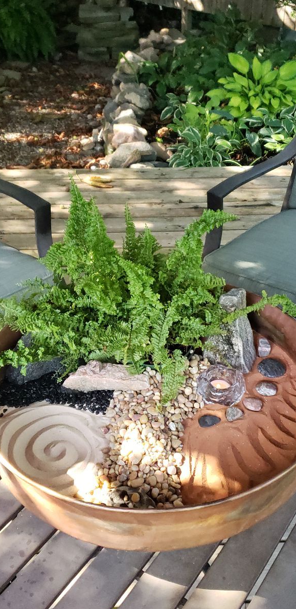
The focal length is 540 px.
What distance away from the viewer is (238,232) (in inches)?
107

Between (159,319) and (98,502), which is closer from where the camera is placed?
(98,502)

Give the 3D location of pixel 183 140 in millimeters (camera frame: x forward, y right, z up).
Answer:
(4165, 273, 1266)

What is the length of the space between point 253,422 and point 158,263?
1.31 feet

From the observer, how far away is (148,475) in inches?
36.7

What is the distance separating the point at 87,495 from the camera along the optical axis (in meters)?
0.89

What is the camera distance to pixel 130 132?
13.2ft

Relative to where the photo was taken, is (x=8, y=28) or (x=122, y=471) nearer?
(x=122, y=471)

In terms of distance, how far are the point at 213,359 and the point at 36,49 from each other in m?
6.18

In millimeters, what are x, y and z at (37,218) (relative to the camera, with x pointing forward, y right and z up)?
(1775, -364, 283)

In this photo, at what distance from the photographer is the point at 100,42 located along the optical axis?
21.2ft

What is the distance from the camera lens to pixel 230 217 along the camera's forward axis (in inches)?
46.3

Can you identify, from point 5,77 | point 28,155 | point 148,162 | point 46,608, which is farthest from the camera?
point 5,77

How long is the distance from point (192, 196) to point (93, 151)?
1.81 metres

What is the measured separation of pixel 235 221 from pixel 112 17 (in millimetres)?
5010

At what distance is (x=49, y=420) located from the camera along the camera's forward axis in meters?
1.04

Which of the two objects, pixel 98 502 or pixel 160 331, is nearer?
pixel 98 502

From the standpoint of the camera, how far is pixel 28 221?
2.76m

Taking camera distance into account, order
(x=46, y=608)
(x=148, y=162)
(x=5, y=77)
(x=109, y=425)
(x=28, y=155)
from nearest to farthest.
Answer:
(x=46, y=608) < (x=109, y=425) < (x=148, y=162) < (x=28, y=155) < (x=5, y=77)

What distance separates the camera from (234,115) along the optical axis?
3903 mm

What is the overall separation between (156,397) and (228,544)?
30 centimetres

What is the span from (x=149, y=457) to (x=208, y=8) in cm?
629

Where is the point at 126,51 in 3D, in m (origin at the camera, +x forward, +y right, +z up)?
(6.34, -0.26, 2.96)
